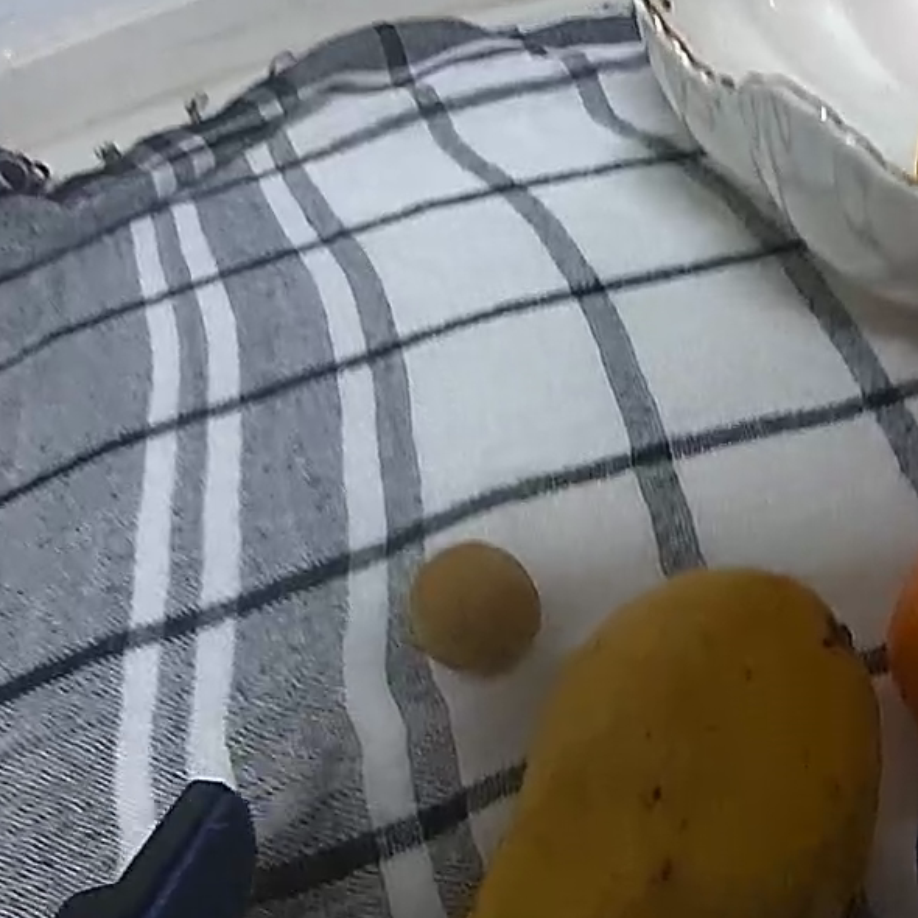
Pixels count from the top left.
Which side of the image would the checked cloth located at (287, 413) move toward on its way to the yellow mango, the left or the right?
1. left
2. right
2
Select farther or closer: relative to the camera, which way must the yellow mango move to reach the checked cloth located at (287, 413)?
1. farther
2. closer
1
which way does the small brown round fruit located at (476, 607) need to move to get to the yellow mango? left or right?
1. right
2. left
1
